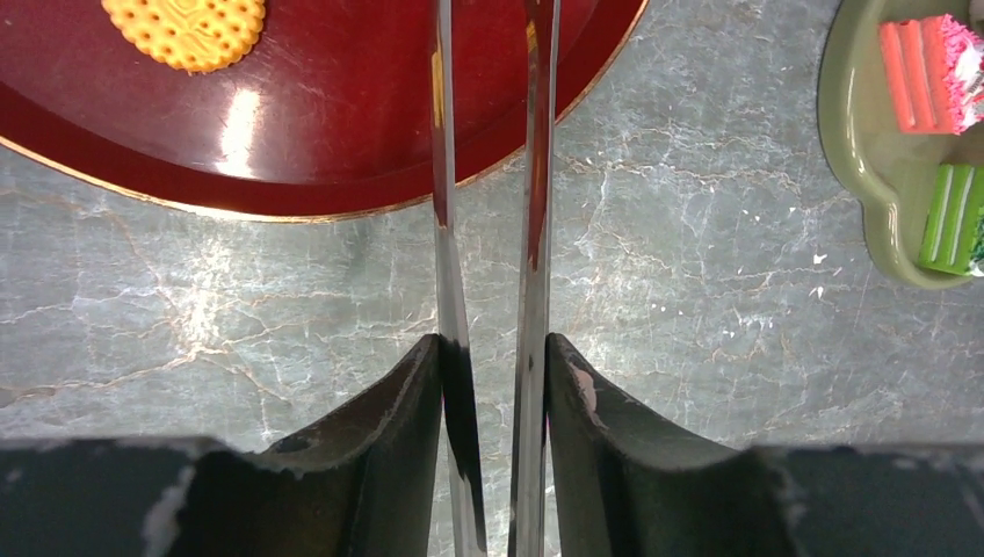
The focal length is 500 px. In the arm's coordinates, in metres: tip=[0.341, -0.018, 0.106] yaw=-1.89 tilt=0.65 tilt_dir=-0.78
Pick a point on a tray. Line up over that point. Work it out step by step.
Tray: pixel (348, 128)
Spot straight below the gripper: (428, 260)
Gap right in the picture ≈ -0.031 m
Gap up in the picture ≈ 0.060 m
Picture right, in the arm's axes = (cos(yaw), sin(yaw)) = (cos(-1.89), sin(-1.89)) = (-0.314, -0.949)
Picture up, in the arm's axes = (-sin(yaw), cos(yaw)) = (0.949, -0.314)
Move = gap right * picture right + gap up * picture up = -0.031 * (-0.314, -0.949) + 0.060 * (0.949, -0.314) = (0.067, 0.011) m
New position = tip + move = (0.341, -0.018) + (0.067, 0.011) = (0.408, -0.007) m
Distance to move = sqrt(0.067^2 + 0.011^2) = 0.068 m
Already lined up (within 0.02 m)? 0.068 >= 0.02, so no
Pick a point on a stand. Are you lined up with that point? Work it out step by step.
Stand: pixel (858, 139)
Spot straight below the gripper: (428, 260)
Gap right in the picture ≈ 0.243 m
Gap up in the picture ≈ 0.052 m
Picture right, in the arm's axes = (cos(yaw), sin(yaw)) = (cos(-1.89), sin(-1.89)) = (-0.314, -0.949)
Picture up, in the arm's axes = (-sin(yaw), cos(yaw)) = (0.949, -0.314)
Move = gap right * picture right + gap up * picture up = 0.243 * (-0.314, -0.949) + 0.052 * (0.949, -0.314) = (-0.027, -0.247) m
New position = tip + move = (0.341, -0.018) + (-0.027, -0.247) = (0.314, -0.265) m
Distance to move = sqrt((-0.027)^2 + (-0.247)^2) = 0.248 m
Lined up (within 0.02 m)? 0.248 >= 0.02, so no
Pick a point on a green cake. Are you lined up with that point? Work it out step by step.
Green cake: pixel (952, 215)
Spot straight below the gripper: (428, 260)
Gap right in the picture ≈ 0.341 m
Gap up in the picture ≈ 0.002 m
Picture right, in the arm's axes = (cos(yaw), sin(yaw)) = (cos(-1.89), sin(-1.89)) = (-0.314, -0.949)
Picture up, in the arm's axes = (-sin(yaw), cos(yaw)) = (0.949, -0.314)
Move = gap right * picture right + gap up * picture up = 0.341 * (-0.314, -0.949) + 0.002 * (0.949, -0.314) = (-0.105, -0.324) m
New position = tip + move = (0.341, -0.018) + (-0.105, -0.324) = (0.236, -0.342) m
Distance to move = sqrt((-0.105)^2 + (-0.324)^2) = 0.341 m
Lined up (within 0.02 m)? 0.341 >= 0.02, so no
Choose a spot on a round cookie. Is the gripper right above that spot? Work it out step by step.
Round cookie: pixel (186, 23)
Spot straight below the gripper: (428, 260)
Gap right in the picture ≈ -0.081 m
Gap up in the picture ≈ 0.095 m
Picture right, in the arm's axes = (cos(yaw), sin(yaw)) = (cos(-1.89), sin(-1.89)) = (-0.314, -0.949)
Picture up, in the arm's axes = (-sin(yaw), cos(yaw)) = (0.949, -0.314)
Move = gap right * picture right + gap up * picture up = -0.081 * (-0.314, -0.949) + 0.095 * (0.949, -0.314) = (0.116, 0.047) m
New position = tip + move = (0.341, -0.018) + (0.116, 0.047) = (0.457, 0.029) m
Distance to move = sqrt(0.116^2 + 0.047^2) = 0.125 m
Lined up (within 0.02 m)? 0.125 >= 0.02, so no
